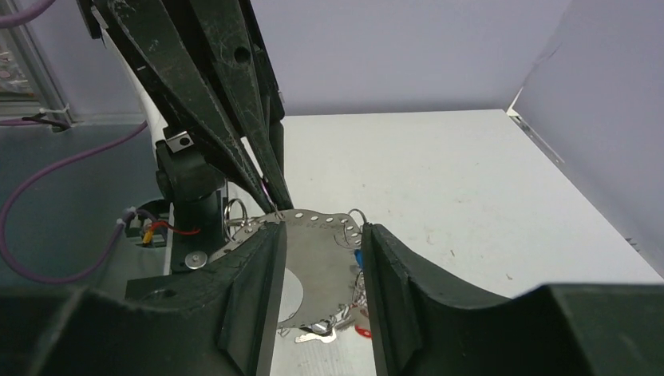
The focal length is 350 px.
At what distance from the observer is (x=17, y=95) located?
67.5 cm

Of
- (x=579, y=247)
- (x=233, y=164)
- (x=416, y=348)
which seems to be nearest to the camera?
(x=416, y=348)

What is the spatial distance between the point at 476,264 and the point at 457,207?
12.2cm

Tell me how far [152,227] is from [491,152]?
68.3 centimetres

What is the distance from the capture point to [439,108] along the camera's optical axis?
87.4 cm

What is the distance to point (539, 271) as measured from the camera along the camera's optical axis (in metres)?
0.56

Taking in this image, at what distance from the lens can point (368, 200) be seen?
618 millimetres

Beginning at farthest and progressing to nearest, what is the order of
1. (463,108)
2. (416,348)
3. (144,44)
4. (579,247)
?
(463,108) → (579,247) → (144,44) → (416,348)

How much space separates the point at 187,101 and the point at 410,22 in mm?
639

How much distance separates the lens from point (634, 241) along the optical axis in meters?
0.64

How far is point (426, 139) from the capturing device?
77.2 centimetres

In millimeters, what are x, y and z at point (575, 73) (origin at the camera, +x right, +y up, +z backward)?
(523, 246, -739)

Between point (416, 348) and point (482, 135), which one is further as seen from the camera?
point (482, 135)

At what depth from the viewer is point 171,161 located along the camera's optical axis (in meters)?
0.42

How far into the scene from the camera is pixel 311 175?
2.117ft

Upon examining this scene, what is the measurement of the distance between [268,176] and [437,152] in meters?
0.63

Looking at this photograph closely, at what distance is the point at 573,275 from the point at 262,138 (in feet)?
1.98

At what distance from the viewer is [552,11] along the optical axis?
0.74 metres

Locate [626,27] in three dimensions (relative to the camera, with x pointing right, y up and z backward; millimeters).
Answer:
(542, 295, -632)

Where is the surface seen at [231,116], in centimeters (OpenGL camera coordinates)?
(-5.1, 3.6, -17.5)

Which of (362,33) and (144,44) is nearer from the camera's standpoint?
(144,44)

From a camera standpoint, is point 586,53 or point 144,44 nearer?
point 144,44

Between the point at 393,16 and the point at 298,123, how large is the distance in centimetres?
28.4
